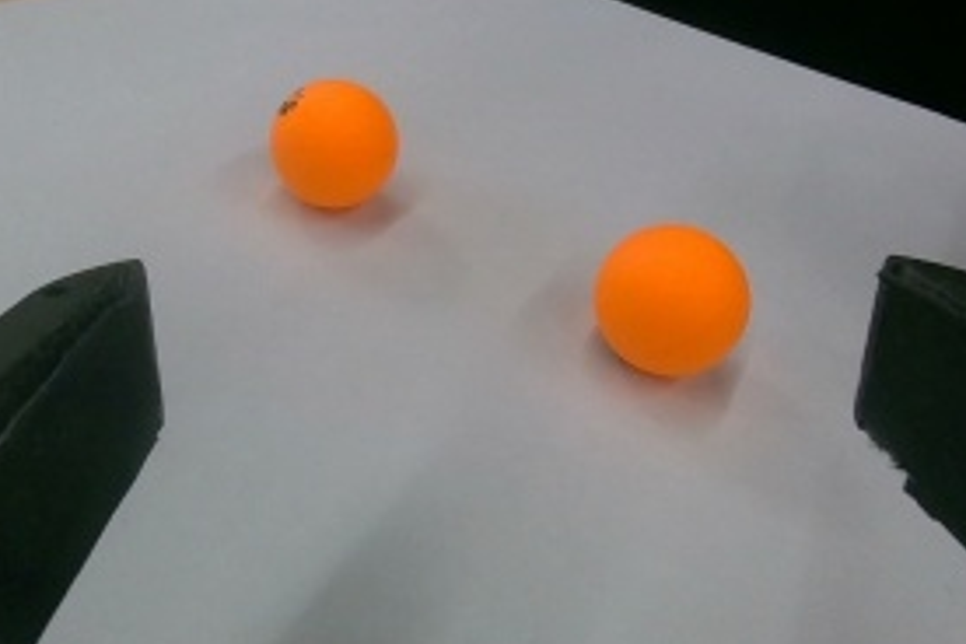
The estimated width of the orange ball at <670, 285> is 1.5 inches.
